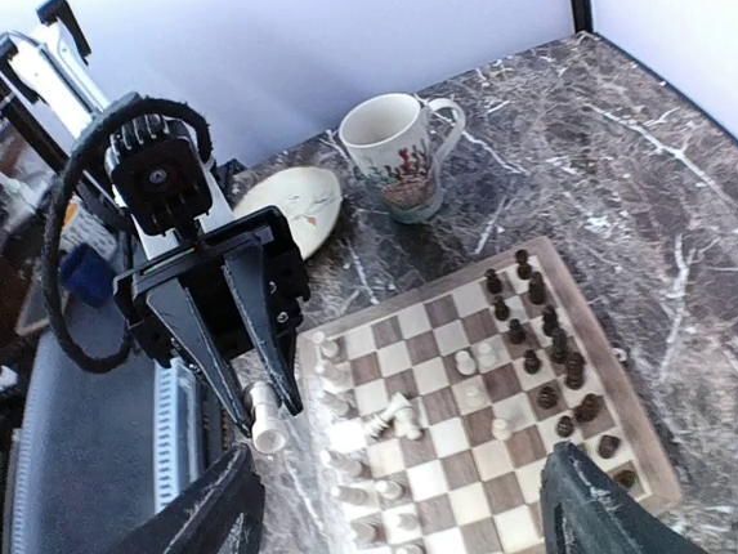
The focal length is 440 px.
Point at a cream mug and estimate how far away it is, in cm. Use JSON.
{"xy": [414, 177], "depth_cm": 48.4}
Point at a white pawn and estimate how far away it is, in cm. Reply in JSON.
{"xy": [465, 366], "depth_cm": 37.6}
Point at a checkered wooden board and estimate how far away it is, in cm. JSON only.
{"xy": [470, 483], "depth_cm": 31.8}
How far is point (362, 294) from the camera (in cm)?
50.5
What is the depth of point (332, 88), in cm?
74.9
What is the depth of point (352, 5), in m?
0.650
